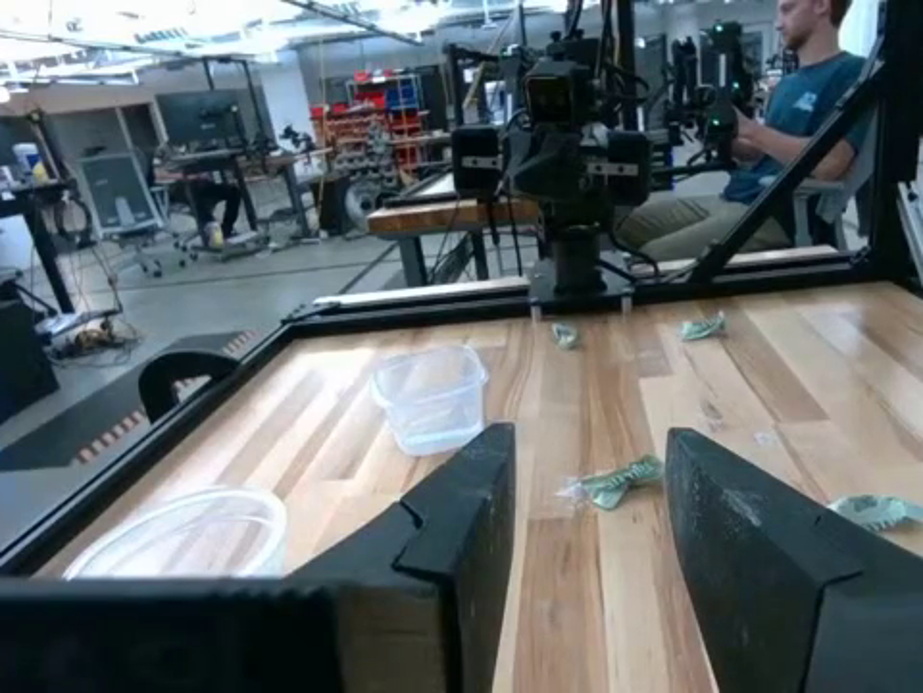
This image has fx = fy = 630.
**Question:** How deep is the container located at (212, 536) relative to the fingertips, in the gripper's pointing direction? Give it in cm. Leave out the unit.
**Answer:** 24.9

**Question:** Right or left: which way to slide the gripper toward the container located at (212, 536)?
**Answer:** left

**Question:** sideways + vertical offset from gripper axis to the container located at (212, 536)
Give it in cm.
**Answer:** left by 23.2 and down by 20.1

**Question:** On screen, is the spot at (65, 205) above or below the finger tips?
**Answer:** above

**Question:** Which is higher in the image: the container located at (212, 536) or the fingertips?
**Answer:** the fingertips

